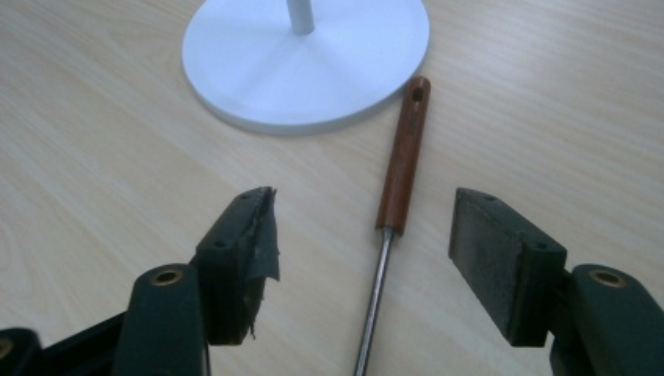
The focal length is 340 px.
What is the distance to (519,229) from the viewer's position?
2.96 inches

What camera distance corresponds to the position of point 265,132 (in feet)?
0.839

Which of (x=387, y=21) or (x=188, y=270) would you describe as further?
(x=387, y=21)

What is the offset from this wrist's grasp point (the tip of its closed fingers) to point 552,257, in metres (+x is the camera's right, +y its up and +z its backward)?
(0.036, -0.008, 0.044)

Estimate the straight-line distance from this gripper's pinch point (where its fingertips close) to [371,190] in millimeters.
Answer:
118

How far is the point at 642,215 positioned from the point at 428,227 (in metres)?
0.131

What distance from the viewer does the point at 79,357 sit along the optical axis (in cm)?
6.1

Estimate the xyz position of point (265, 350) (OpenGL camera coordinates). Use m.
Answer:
(-0.037, -0.090, -0.188)

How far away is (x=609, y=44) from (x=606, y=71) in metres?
0.031

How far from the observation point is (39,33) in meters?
0.330

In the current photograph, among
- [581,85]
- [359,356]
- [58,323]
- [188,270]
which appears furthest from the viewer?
[581,85]

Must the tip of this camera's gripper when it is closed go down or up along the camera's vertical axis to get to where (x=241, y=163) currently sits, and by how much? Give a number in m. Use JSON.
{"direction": "up", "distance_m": 0.024}

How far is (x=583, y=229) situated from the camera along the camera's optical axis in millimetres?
206

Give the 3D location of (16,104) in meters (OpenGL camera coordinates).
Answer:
(-0.268, 0.071, -0.288)

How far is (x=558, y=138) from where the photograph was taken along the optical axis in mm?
237

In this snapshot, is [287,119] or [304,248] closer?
[304,248]

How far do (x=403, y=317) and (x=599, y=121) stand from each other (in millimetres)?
200

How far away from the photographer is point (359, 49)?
0.279 metres

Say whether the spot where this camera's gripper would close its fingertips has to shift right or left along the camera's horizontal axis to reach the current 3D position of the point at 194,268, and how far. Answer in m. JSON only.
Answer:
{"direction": "left", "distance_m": 0.036}

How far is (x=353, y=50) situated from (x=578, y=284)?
25.2 centimetres

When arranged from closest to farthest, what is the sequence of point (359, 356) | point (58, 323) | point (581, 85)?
point (359, 356), point (58, 323), point (581, 85)

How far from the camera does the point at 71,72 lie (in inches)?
11.87

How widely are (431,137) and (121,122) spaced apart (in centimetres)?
24.2

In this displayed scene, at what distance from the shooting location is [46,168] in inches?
10.04

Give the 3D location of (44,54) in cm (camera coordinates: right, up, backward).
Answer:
(-26.7, 12.4, -31.5)

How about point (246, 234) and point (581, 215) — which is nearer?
point (246, 234)

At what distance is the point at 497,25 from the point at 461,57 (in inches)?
2.05
